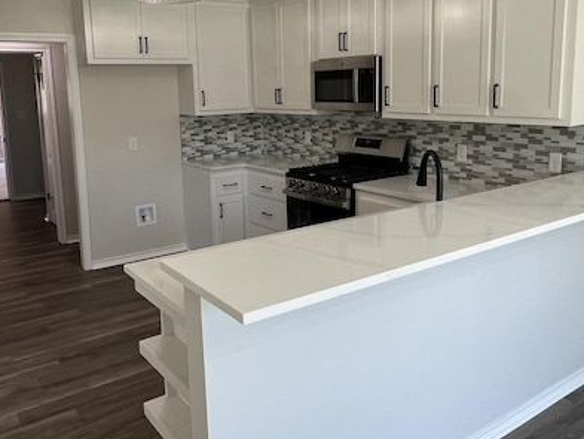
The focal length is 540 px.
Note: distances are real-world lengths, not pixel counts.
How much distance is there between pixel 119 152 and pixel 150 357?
308 centimetres

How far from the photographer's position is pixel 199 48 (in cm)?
454

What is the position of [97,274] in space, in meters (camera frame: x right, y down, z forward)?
(-1.68, 0.46, 4.69)

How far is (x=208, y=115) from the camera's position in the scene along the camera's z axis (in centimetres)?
492

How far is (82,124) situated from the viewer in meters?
4.51

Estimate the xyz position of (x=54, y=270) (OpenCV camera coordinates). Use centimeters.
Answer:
(-212, 44, 485)

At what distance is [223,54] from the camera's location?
15.3 feet

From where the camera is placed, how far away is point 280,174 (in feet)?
14.2

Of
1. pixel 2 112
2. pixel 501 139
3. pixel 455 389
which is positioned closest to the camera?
pixel 455 389

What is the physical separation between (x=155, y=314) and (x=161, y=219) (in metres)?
1.42

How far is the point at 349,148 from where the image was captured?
4.32 meters

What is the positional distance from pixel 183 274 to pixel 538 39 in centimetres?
221

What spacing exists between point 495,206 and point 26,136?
7.51 metres

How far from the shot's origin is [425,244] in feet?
5.87

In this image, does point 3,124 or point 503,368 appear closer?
point 503,368

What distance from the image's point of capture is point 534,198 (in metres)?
2.42

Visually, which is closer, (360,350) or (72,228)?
(360,350)

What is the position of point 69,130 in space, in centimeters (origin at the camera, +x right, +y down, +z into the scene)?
(-231, -93, 551)

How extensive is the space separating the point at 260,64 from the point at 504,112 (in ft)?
7.85

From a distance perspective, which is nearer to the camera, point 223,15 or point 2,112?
point 223,15

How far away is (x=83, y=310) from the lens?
13.0 ft

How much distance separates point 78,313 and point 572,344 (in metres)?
3.12

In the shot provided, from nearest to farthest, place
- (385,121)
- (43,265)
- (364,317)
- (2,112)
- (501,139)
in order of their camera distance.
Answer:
(364,317), (501,139), (385,121), (43,265), (2,112)
